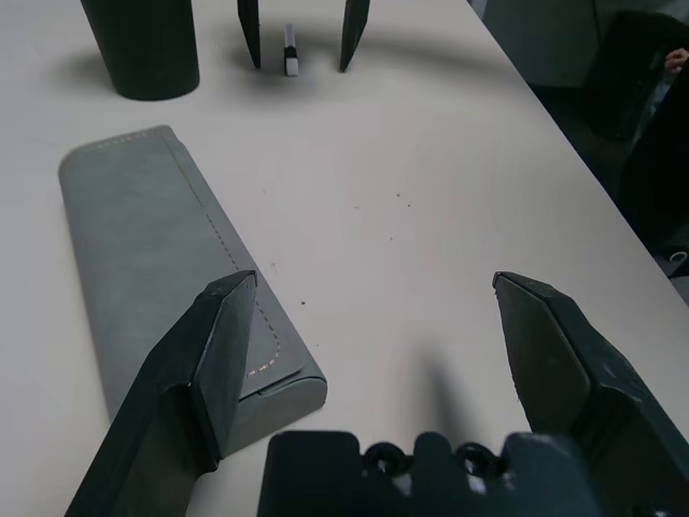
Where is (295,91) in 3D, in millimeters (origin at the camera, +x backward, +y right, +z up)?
(-315, -37, 124)

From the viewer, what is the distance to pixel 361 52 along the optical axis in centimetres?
38.2

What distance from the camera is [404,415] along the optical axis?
0.138 metres

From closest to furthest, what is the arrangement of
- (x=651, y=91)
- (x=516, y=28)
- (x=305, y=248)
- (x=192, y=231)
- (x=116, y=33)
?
(x=192, y=231) → (x=305, y=248) → (x=116, y=33) → (x=651, y=91) → (x=516, y=28)

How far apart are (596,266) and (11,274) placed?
25.4 centimetres

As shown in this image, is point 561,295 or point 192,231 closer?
point 561,295

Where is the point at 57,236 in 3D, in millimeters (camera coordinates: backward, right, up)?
(-190, -131, 10)

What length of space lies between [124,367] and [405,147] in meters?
0.202

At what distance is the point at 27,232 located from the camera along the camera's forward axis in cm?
19.0

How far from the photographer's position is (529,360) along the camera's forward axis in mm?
100

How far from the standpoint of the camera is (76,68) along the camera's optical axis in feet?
1.055

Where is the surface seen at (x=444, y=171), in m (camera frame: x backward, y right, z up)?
(-0.245, 0.057, 0.050)

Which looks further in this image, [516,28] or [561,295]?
[516,28]

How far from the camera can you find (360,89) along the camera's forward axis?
1.057ft

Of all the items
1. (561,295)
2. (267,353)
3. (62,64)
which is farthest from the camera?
(62,64)

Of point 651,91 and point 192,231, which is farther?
point 651,91

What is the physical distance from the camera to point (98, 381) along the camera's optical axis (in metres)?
0.142

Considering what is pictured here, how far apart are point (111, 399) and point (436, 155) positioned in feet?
0.694

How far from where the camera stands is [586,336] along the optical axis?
8.5 cm

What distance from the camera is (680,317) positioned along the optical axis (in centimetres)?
17.3

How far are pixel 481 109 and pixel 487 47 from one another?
14.2cm

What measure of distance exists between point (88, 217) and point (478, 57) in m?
0.356

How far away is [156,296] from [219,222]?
0.040 metres
